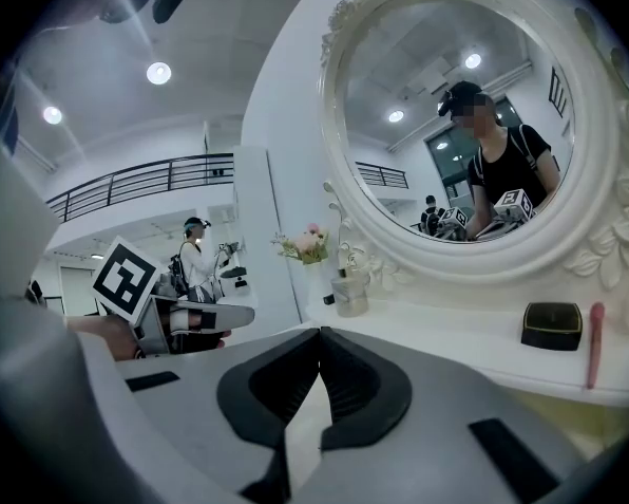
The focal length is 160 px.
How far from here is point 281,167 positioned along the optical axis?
0.888 metres

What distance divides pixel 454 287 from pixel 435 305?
49 mm

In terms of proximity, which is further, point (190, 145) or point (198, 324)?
point (190, 145)

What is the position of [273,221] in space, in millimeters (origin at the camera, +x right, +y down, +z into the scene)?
(-279, -209, 1066)

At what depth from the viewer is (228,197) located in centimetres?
288.7

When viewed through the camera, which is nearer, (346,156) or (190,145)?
(346,156)

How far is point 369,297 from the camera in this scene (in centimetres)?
35.5

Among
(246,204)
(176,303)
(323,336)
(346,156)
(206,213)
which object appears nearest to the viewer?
(323,336)

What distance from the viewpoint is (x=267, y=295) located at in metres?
0.994

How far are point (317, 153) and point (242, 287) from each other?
2.063 m

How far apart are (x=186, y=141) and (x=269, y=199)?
3.910m

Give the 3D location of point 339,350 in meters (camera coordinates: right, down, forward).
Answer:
(0.014, 0.056, 0.083)

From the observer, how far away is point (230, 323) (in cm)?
16.1

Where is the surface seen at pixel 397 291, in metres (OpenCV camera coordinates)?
(0.163, 0.078, 0.289)

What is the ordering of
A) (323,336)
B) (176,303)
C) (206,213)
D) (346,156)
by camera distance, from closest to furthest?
(323,336) → (176,303) → (346,156) → (206,213)

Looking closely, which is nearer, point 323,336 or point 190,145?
point 323,336

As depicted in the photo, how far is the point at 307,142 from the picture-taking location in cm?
55.4

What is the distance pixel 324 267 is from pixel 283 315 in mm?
684

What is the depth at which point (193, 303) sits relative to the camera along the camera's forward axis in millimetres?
151

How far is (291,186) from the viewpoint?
785 millimetres

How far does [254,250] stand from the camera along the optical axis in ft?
3.266

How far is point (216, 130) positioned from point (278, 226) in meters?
4.225
